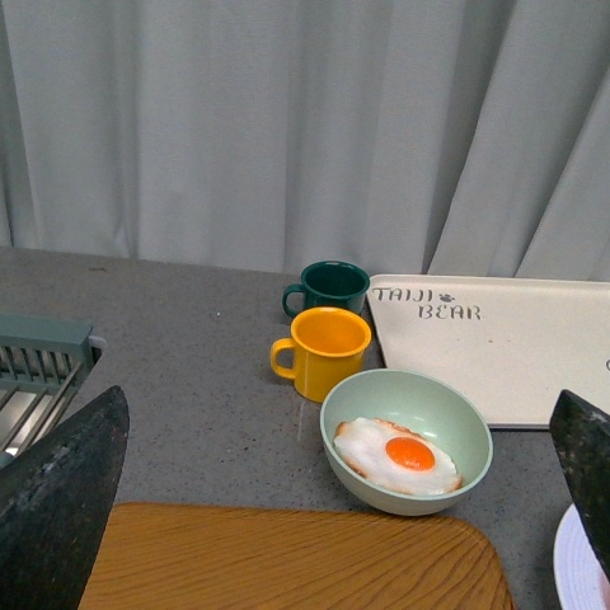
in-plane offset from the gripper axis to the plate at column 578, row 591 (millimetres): right by 175, down by 248
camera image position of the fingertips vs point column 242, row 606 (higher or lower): higher
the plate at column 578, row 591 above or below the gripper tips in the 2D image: below
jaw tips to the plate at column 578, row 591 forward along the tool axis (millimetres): 109
